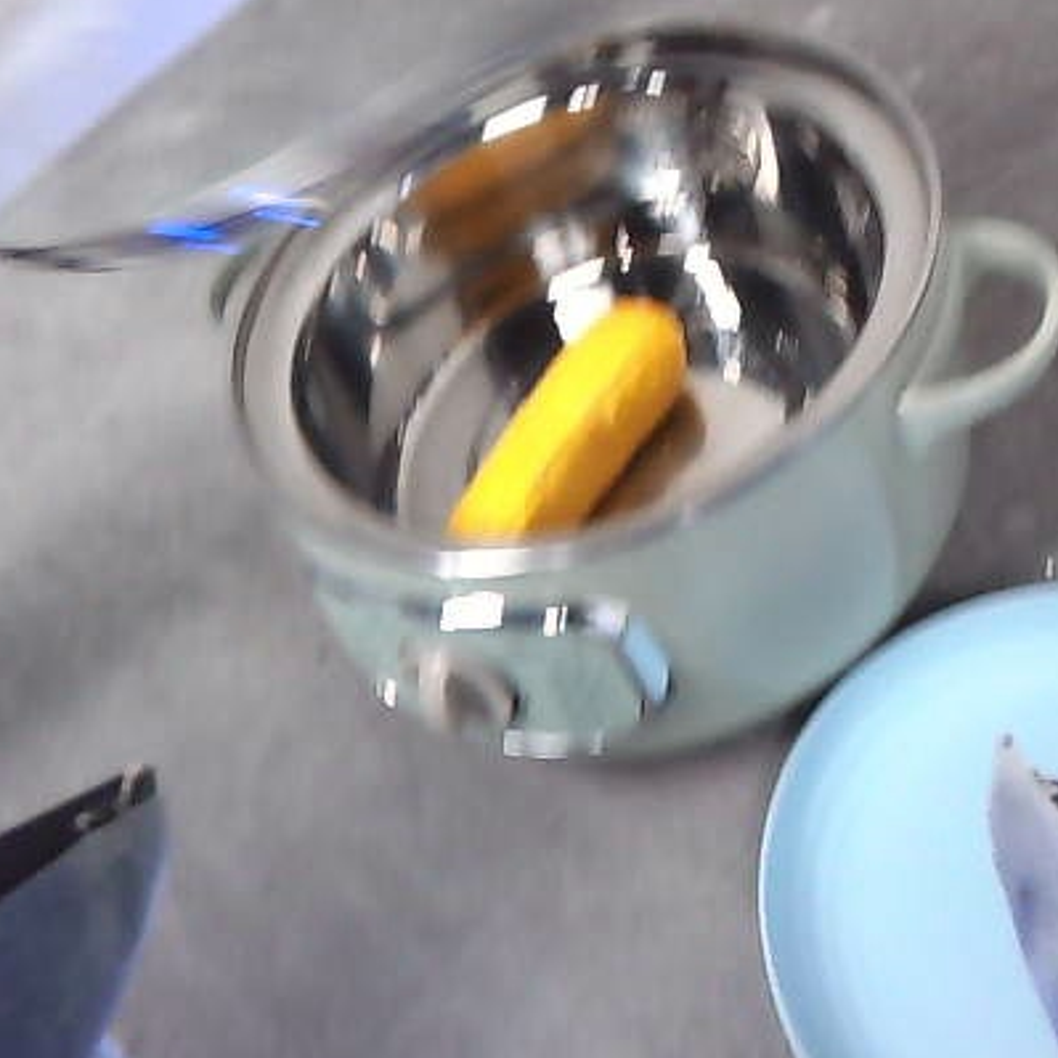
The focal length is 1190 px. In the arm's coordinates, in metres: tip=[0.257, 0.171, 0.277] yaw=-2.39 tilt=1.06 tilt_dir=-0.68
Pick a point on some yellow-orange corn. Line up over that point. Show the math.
Yellow-orange corn: pixel (576, 425)
Where the gripper would land: below the picture
Gap right in the picture ≈ -0.043 m
Gap up in the picture ≈ 0.234 m
Picture right, in the arm's axes = (cos(yaw), sin(yaw)) = (cos(-2.39), sin(-2.39)) = (-0.731, -0.683)
Picture up, in the arm's axes = (-sin(yaw), cos(yaw)) = (0.683, -0.731)
Move = gap right * picture right + gap up * picture up = -0.043 * (-0.731, -0.683) + 0.234 * (0.683, -0.731) = (0.191, -0.142) m
Goal = tip + move = (0.257, 0.171) + (0.191, -0.142) = (0.448, 0.029) m
Length of the move = sqrt(0.191^2 + (-0.142)^2) = 0.238 m
Already lined up (within 0.02 m)? 0.238 >= 0.02, so no
